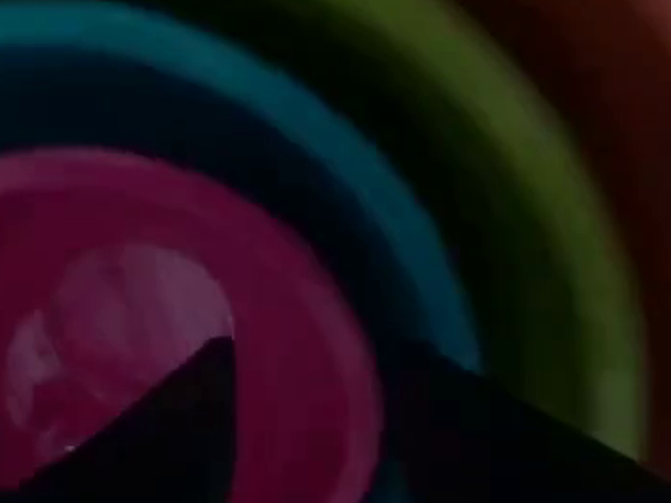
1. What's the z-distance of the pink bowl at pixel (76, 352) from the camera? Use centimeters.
13.1 cm
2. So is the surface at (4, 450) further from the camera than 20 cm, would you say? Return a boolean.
false
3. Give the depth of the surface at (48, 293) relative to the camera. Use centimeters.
12.9 cm
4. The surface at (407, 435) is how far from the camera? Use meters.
0.097 m
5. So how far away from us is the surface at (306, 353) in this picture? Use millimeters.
124 mm
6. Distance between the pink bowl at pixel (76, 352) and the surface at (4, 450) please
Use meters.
0.030 m
